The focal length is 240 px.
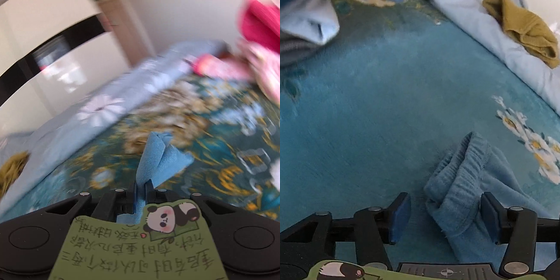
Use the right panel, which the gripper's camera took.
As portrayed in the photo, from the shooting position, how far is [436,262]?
164 millimetres

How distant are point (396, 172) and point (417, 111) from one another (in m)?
0.088

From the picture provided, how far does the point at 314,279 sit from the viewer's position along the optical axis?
0.050m

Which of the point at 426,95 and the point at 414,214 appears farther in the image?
the point at 426,95

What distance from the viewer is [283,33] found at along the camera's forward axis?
160 millimetres

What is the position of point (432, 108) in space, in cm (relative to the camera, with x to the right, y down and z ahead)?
(1.5, -3.8, 28.5)

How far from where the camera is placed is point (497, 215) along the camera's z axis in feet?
0.356

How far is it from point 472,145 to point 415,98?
0.103 metres

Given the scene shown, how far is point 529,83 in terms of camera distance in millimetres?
514

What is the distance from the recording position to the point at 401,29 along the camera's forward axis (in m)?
0.372

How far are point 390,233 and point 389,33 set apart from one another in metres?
0.320

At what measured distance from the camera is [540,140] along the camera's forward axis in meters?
0.399

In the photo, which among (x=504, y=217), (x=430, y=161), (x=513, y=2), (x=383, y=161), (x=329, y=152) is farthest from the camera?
(x=513, y=2)

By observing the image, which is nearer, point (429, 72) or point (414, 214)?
point (414, 214)

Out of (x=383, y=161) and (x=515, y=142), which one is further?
(x=515, y=142)

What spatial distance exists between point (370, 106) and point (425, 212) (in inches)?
4.50

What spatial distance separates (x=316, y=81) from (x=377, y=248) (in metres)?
0.189

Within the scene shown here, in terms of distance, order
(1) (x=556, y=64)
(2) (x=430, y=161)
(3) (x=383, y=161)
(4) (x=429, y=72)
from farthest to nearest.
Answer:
(1) (x=556, y=64) > (4) (x=429, y=72) > (2) (x=430, y=161) > (3) (x=383, y=161)

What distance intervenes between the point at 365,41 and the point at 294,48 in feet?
0.423

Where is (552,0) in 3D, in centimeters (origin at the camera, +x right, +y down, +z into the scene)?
(89.1, -99.5, 127.5)

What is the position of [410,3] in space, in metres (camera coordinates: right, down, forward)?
(-0.028, -0.306, 0.473)

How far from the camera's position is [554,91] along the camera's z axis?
1.641 ft

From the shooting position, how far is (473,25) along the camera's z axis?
501mm
